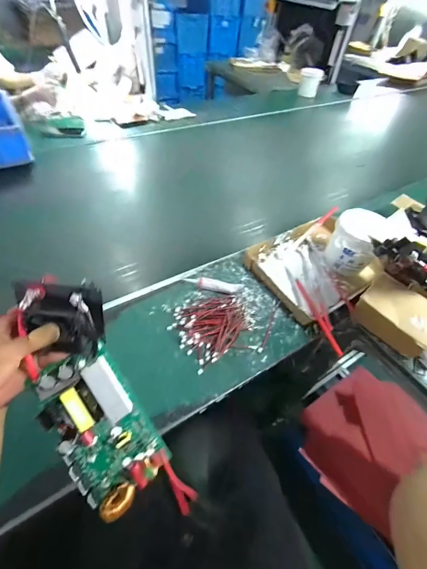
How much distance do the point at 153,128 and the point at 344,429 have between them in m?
1.457

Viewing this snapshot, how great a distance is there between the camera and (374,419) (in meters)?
1.032

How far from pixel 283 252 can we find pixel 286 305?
0.559 ft

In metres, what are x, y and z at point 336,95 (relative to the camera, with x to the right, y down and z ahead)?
(0.877, -1.345, 1.879)

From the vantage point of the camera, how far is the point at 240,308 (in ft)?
1.825

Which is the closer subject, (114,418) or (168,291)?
(114,418)

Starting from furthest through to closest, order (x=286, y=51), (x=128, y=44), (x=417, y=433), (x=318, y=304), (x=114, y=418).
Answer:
1. (x=286, y=51)
2. (x=128, y=44)
3. (x=417, y=433)
4. (x=318, y=304)
5. (x=114, y=418)

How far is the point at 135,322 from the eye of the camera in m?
0.547

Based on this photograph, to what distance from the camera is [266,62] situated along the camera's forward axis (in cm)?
202.8

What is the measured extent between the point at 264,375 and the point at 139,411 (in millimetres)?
977

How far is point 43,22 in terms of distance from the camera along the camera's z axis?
4.401 ft

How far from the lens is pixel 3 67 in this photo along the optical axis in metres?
1.177

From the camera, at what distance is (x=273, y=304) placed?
59.4 centimetres

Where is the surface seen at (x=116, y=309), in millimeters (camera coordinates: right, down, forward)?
(-206, 54, 560)

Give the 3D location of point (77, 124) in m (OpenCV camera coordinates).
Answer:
(-0.616, -0.728, 1.197)

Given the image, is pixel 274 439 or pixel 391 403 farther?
pixel 274 439

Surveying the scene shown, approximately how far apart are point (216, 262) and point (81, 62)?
62.80 inches

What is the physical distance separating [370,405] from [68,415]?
3.715 ft

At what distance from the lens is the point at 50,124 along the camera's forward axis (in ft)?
3.724

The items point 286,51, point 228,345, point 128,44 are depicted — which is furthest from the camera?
point 286,51

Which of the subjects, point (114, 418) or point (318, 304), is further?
point (318, 304)

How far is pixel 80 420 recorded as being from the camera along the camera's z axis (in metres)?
0.287

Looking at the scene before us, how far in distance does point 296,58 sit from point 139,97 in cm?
137.8
